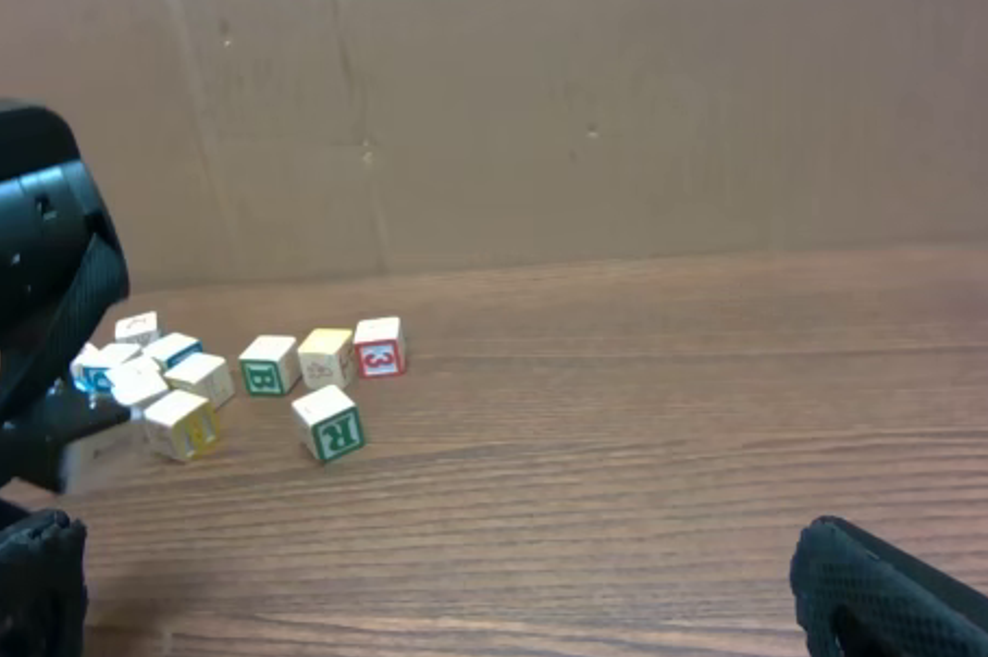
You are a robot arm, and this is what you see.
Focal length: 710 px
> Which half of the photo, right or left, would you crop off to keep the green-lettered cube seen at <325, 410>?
right
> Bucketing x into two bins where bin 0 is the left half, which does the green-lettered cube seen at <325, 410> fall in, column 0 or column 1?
column 0
